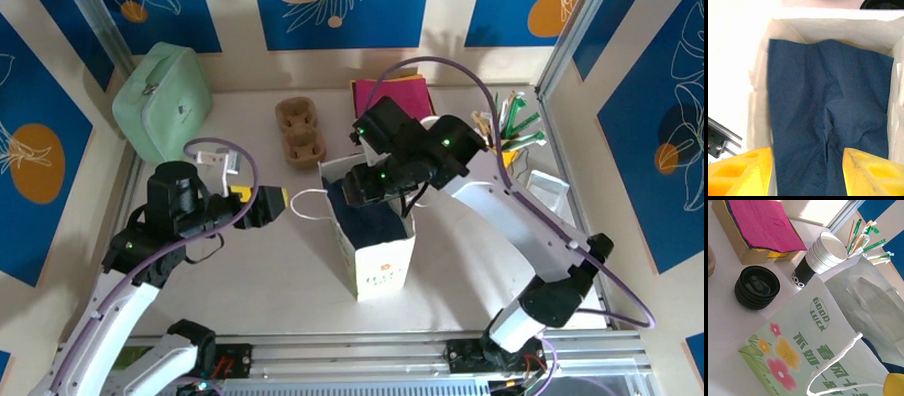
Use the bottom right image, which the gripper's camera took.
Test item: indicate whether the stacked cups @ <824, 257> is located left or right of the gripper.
The stacked cups @ <824, 257>? right.

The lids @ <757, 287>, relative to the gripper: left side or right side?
Left, no doubt.

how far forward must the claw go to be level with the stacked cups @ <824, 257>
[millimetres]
Approx. 391 millimetres.

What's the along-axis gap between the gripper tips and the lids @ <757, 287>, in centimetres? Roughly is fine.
I'd say 33 centimetres.

